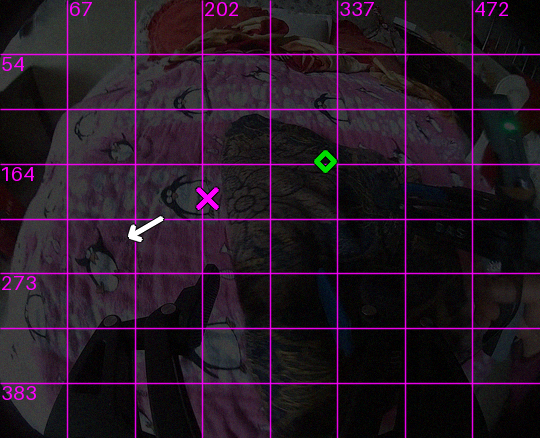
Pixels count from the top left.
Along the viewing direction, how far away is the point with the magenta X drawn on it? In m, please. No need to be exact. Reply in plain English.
The depth is 0.17 m.
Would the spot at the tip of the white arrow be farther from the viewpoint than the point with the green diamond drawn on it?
No.
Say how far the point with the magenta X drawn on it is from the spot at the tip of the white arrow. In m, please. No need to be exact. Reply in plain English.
Around 0.07 m.
